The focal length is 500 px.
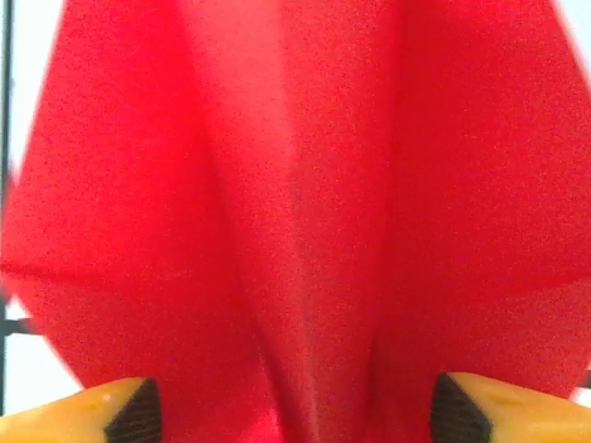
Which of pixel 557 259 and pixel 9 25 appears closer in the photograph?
pixel 557 259

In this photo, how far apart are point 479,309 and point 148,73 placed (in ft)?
0.26

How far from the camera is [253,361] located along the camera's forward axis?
0.11m

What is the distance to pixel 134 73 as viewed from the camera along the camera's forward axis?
95mm

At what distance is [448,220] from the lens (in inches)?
3.92

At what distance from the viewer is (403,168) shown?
0.10 metres

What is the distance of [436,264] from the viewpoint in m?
0.10

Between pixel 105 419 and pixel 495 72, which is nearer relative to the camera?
pixel 105 419

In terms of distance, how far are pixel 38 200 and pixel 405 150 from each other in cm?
7.1

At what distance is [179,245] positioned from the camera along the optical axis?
10.0 centimetres

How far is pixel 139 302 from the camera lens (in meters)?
0.10

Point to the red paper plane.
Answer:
(323, 200)

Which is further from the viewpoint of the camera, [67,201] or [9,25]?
[9,25]

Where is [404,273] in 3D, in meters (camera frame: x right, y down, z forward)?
(0.022, 0.011, 0.103)

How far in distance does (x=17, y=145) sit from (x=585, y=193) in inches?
4.82

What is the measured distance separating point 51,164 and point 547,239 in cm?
9.2

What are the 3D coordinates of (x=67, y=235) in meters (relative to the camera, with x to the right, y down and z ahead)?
(-0.042, 0.003, 0.090)

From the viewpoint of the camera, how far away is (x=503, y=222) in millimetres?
95
